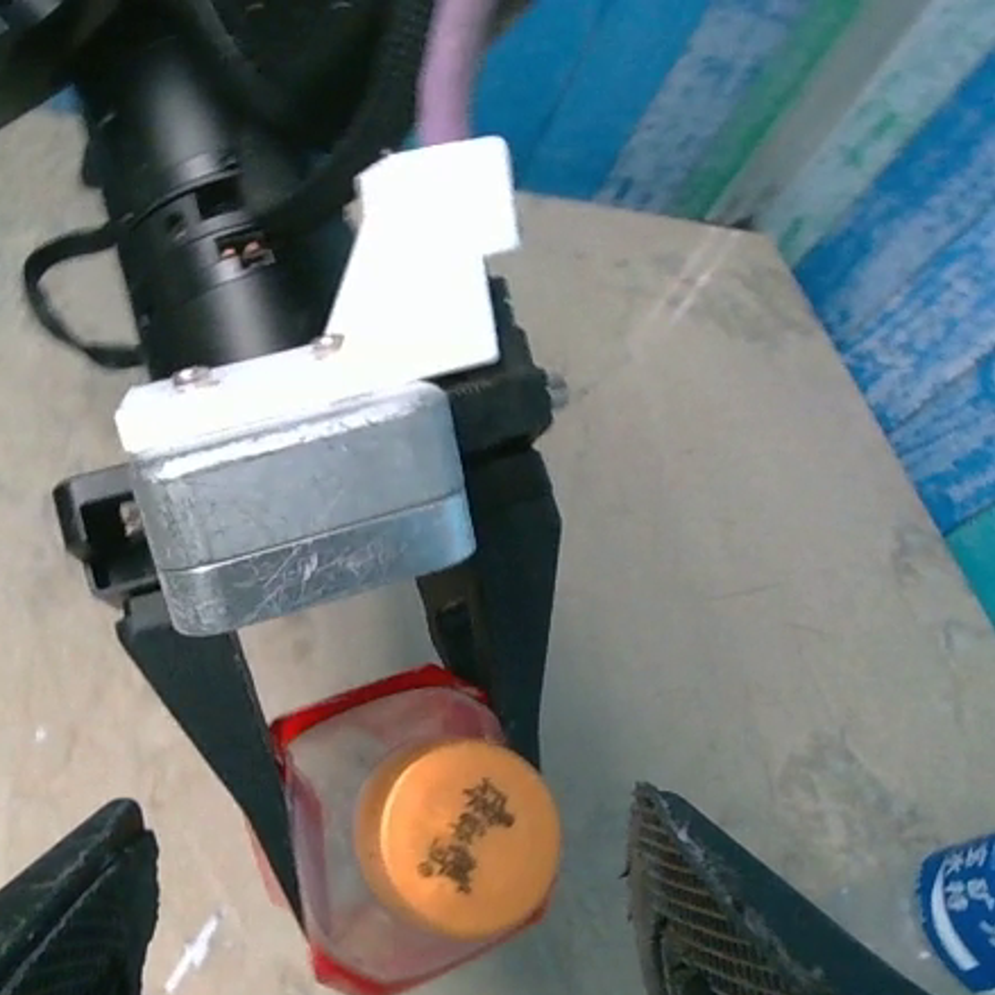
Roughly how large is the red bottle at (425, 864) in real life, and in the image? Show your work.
Real size: about 5.6 cm
Endpoints: (367, 687), (459, 965)
Size in the image = sqrt((459 - 367)^2 + (965 - 687)^2) = 293 px
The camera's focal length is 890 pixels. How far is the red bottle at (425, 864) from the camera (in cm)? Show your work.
Distance from the camera = focal length * real size / size in the image = 890 * 5.6 / 293 = 17.0 cm
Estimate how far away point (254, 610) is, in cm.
11.1
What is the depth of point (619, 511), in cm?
55.8
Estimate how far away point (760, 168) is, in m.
0.811
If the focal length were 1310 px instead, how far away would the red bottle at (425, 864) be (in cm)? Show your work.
Distance from the camera = focal length * real size / size in the image = 1310 * 5.6 / 293 = 25.0 cm
